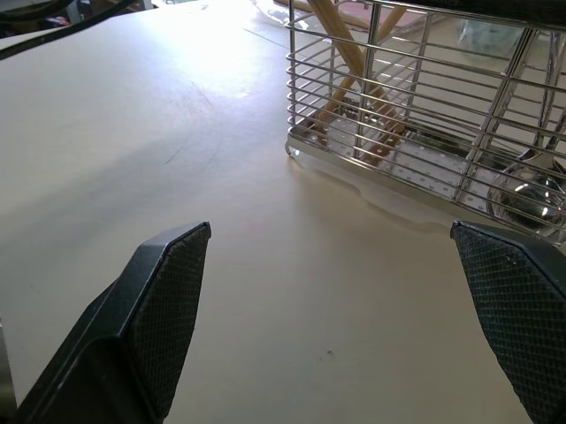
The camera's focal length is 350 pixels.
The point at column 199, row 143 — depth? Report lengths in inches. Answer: Approx. 12.9in
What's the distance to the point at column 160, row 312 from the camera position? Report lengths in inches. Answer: Approx. 2.6in
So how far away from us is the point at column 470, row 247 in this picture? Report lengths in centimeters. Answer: Approx. 9.3cm
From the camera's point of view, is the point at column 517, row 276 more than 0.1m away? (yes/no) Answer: No
